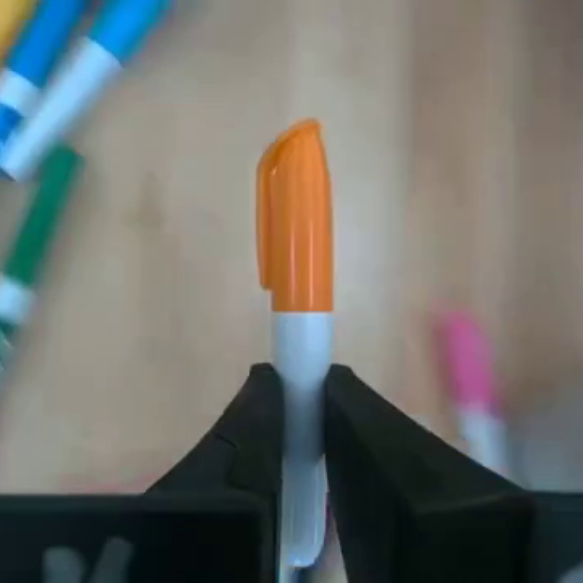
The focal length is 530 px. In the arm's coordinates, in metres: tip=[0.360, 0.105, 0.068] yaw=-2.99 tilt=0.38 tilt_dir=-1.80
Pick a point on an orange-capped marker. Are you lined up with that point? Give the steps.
Orange-capped marker: pixel (295, 243)
Going straight down, the gripper lands at: (249, 345)
Gap right in the image ≈ -0.004 m
Gap up in the image ≈ 0.029 m
Image right, in the arm's axes = (cos(yaw), sin(yaw)) = (cos(-2.99), sin(-2.99)) = (-0.989, -0.151)
Image up, in the arm's axes = (-sin(yaw), cos(yaw)) = (0.151, -0.989)
Move = gap right · image right + gap up · image up = -0.004 · (-0.989, -0.151) + 0.029 · (0.151, -0.989) = (0.008, -0.028) m
New position = tip + move = (0.360, 0.105) + (0.008, -0.028) = (0.368, 0.077) m
Distance to move = √(0.008² + (-0.028)²) = 0.029 m
Lined up (within 0.02 m)? 0.029 ≥ 0.02, so no
